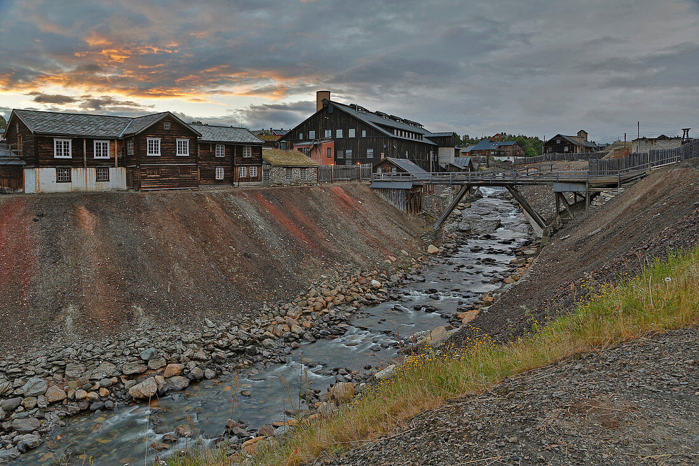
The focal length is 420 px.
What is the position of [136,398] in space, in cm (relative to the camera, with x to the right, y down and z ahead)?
(-746, 580, 1473)

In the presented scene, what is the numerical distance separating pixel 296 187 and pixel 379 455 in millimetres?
33610

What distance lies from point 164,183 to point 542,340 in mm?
29363

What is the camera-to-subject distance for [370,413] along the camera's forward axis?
7.41 metres

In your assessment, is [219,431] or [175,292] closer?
[219,431]

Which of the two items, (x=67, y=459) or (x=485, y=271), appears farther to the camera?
(x=485, y=271)

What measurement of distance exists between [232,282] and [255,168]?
70.7 ft

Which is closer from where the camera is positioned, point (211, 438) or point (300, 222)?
point (211, 438)

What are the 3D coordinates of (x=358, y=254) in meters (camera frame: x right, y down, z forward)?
(0.65, 1.64, 31.88)

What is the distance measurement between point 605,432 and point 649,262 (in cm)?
926

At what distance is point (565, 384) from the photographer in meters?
6.70

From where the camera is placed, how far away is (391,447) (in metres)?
6.21

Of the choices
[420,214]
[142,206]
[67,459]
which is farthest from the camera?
[420,214]

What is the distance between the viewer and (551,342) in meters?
8.68

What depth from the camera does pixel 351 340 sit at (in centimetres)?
1992

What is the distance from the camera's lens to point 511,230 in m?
48.6

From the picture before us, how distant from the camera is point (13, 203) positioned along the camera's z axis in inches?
923

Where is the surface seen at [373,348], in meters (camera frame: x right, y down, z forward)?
(1.09, 5.17, 18.81)

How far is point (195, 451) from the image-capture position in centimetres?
1020

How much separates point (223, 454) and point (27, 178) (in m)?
27.5

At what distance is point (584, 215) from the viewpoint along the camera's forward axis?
3278 centimetres

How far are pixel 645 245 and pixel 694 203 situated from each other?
441 centimetres

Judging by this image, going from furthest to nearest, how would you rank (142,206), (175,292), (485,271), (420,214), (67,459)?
(420,214)
(485,271)
(142,206)
(175,292)
(67,459)
